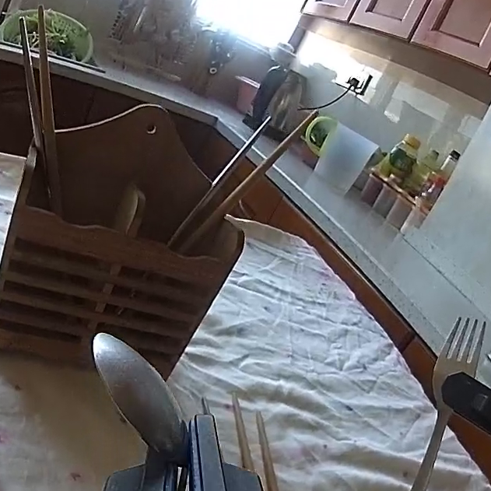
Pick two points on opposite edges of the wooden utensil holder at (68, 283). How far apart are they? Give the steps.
Real span ≈ 14.1 cm
Edge pixels: (3, 250), (209, 307)
Span in pixels = √((209 − 3)² + (307 − 250)²) = 214 px
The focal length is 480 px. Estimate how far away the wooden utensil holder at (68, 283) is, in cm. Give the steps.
Depth = focal length × real span / span in pixels = 480 × 14.1 / 214 = 31.6 cm
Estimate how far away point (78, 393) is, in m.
0.324
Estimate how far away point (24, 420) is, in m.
0.284
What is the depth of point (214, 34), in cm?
151.1
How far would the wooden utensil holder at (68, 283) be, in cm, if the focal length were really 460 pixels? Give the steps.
Depth = focal length × real span / span in pixels = 460 × 14.1 / 214 = 30.3 cm
